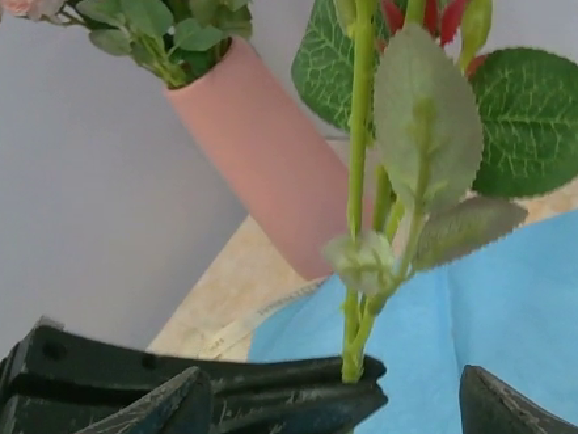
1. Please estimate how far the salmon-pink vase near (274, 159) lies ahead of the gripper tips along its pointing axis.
~0.381 m
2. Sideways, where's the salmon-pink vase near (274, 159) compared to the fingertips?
left: 0.069 m
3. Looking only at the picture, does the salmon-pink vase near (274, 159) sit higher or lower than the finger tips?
higher
